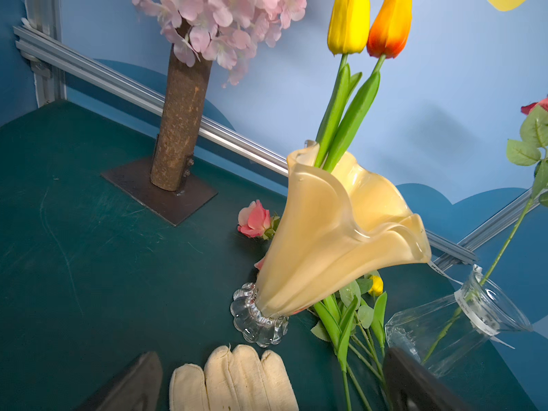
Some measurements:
Query: Looking at this photo, what's the depth of the surface at [312, 115] (cm)? Just the number.
Result: 53.3
Query: Work out how far the surface at [460, 147] is from the camera's viewpoint. In cm, please. Just the number.
Result: 59.6
Query: If I'm looking through this camera, how far away is the surface at [33, 223] (cm)? Just the number.
Result: 26.1
Query: distance from camera to the surface at [440, 358] (cm)? Just the number.
Result: 34.4
Query: What's the camera's distance to the surface at [466, 393] (cm)? Just the number.
Result: 40.2
Query: Camera-to-surface at [399, 229] range (cm)? Just the number.
Result: 16.6
Query: Depth estimate for the surface at [419, 249], please. In cm, please. Just the number.
Result: 17.3
